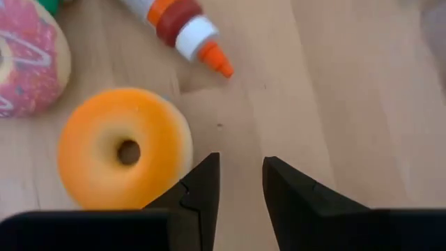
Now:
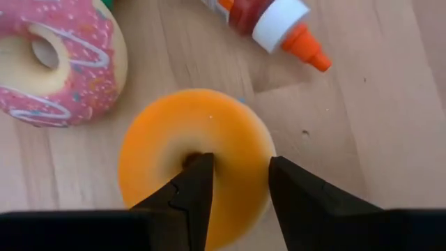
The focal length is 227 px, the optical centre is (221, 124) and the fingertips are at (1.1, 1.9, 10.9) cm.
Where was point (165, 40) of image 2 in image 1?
[107, 46]
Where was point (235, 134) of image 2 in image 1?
[157, 124]
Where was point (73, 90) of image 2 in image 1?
[16, 85]
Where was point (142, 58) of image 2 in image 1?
[86, 61]
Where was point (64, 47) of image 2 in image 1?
[8, 47]
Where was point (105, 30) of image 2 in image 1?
[48, 35]
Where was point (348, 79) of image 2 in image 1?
[252, 85]
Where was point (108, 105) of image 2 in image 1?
[51, 99]
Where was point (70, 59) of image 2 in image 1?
[13, 58]
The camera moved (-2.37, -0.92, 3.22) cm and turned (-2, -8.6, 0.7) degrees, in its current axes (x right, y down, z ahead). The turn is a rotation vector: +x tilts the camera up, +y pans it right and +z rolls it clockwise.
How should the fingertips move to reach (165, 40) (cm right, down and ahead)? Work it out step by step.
In image 1: (107, 46)
Lens distortion: small
Corrected for the turn = (107, 46) rotated by (2, 8.6, -0.7) degrees = (145, 43)
Disparity in x = 145 - 165 = -20 px
Pixels from centre = 145 - 221 = -76 px
Depth = (focal length × move right - pixels from centre × move ahead) / disparity = (227 × (-2.37) - (-76) × 3.22) / (-20) = (-537.99 - (-244.72)) / (-20) = -293.27 / (-20) = 14.7 cm
Right of the camera = (x - centre x) × depth / focal length = (165 - 221) × 14.7 / 227 = -3.6 cm
Down from the camera = (y - centre y) × depth / focal length = (40 - 124) × 14.7 / 227 = -5.4 cm
Offset = (right, down, depth) - fingertips = (-3.6, -5.4, 14.7) - (1.1, 1.9, 10.9) = (-4.7, -7.3, 3.8) cm
If I closed now, would that point be between the fingertips? no
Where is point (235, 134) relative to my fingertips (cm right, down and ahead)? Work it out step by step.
In image 1: (157, 124)
Lens distortion: small
Corrected for the turn = (157, 124) rotated by (2, 8.6, -0.7) degrees = (192, 117)
Disparity in x = 192 - 235 = -43 px
Pixels from centre = 192 - 221 = -29 px
Depth = (focal length × move right - pixels from centre × move ahead) / disparity = (227 × (-2.37) - (-29) × 3.22) / (-43) = (-537.99 - (-93.38)) / (-43) = -444.61 / (-43) = 10.3 cm
Right of the camera = (x - centre x) × depth / focal length = (235 - 221) × 10.3 / 227 = 0.6 cm
Down from the camera = (y - centre y) × depth / focal length = (134 - 124) × 10.3 / 227 = 0.5 cm
Offset = (right, down, depth) - fingertips = (0.6, 0.5, 10.3) - (1.1, 1.9, 10.9) = (-0.5, -1.4, -0.6) cm
If I closed now, would that point be between the fingertips? maybe
